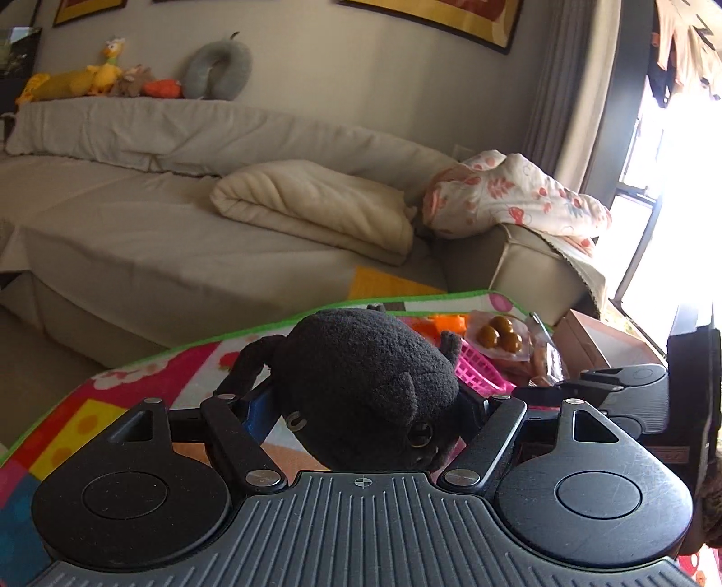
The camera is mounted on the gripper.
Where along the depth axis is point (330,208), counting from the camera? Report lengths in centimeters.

67.2

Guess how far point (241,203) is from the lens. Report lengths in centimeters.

68.6

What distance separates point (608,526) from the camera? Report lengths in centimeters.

3.7

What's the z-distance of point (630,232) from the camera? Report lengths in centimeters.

225.9

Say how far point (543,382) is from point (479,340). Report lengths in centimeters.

8.6

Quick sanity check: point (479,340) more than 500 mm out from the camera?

no

